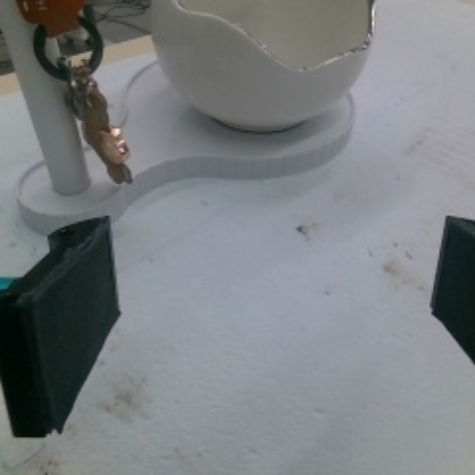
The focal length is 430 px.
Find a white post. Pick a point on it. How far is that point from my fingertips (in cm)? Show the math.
Where the fingertips would meet: at (274, 266), depth ≈ 11.4 cm
White post: at (44, 90), depth ≈ 19.5 cm
Ahead = object depth - fingertip depth = 19.5 - 11.4 = 8.1 cm
Right of the fingertips ≈ -9.8 cm
Down from the fingertips ≈ -7.5 cm
Straight-line distance = √(ahead² + right² + down²) = √(8.1² + (-9.8)² + (-7.5)²) = 14.8 cm
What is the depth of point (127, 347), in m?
0.184
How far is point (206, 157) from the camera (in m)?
0.263
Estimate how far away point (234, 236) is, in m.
0.234
